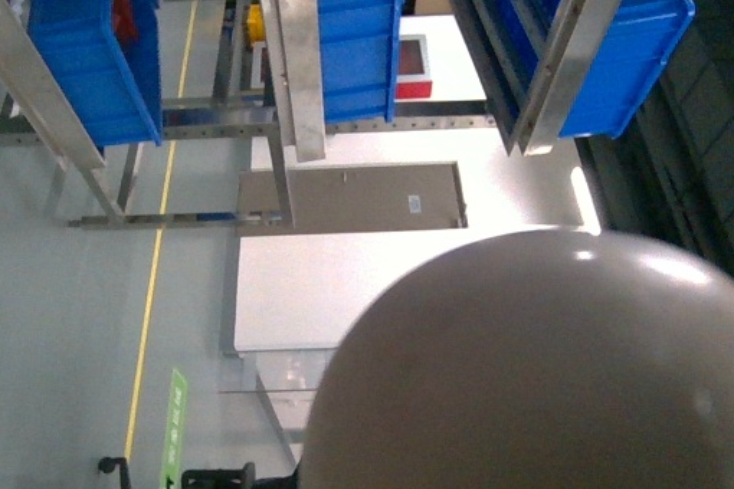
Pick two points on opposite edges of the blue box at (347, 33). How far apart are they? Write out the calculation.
True size: about 14.2 cm
Edges: (320, 33), (397, 33)
Size in pixels = 397 - 320 = 77 px
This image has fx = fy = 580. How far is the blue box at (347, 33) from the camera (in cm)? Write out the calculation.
Depth = focal length * true size / size in pixels = 580 * 14.2 / 77 = 107.0 cm
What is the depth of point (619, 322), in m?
0.08
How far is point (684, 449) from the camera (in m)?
0.07
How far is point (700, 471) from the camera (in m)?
0.07
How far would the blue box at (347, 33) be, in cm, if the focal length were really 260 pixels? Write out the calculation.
Depth = focal length * true size / size in pixels = 260 * 14.2 / 77 = 47.9 cm
